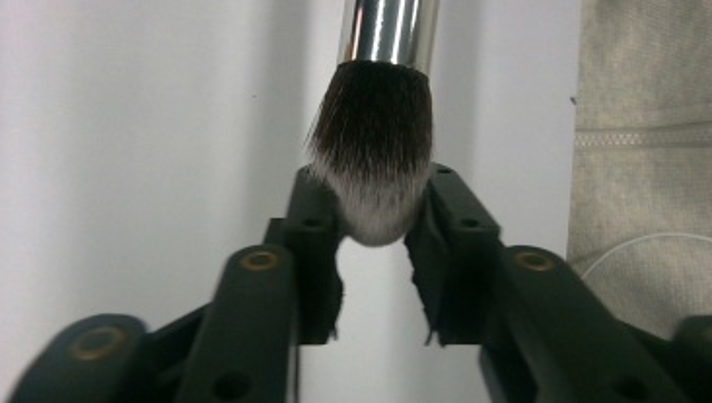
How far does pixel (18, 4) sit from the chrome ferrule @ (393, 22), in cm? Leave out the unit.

16.2

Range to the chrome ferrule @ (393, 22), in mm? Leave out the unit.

100

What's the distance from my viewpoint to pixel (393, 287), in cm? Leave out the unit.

18.6

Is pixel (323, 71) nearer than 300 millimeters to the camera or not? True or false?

True

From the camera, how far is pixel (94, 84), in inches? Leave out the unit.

6.7

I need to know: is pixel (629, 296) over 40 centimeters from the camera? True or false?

False

